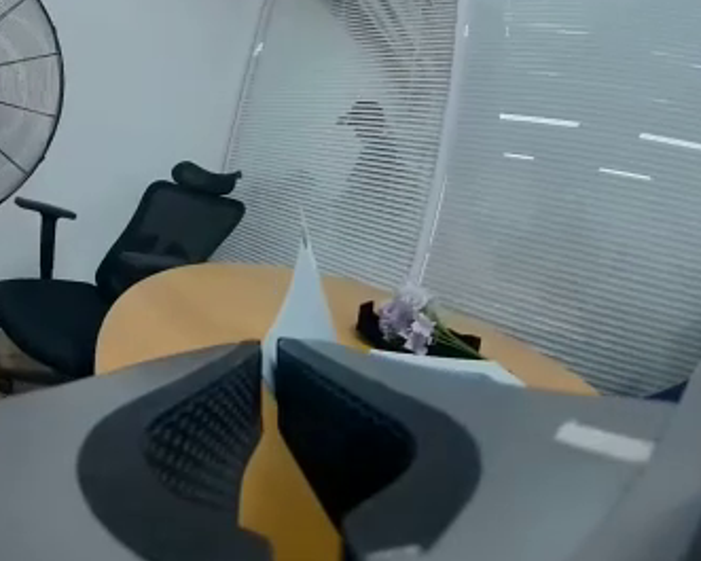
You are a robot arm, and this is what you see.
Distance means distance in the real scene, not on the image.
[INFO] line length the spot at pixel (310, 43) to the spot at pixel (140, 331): 1.50 meters
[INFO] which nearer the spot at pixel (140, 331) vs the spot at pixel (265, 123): The spot at pixel (140, 331)
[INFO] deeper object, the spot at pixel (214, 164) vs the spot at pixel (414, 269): The spot at pixel (214, 164)
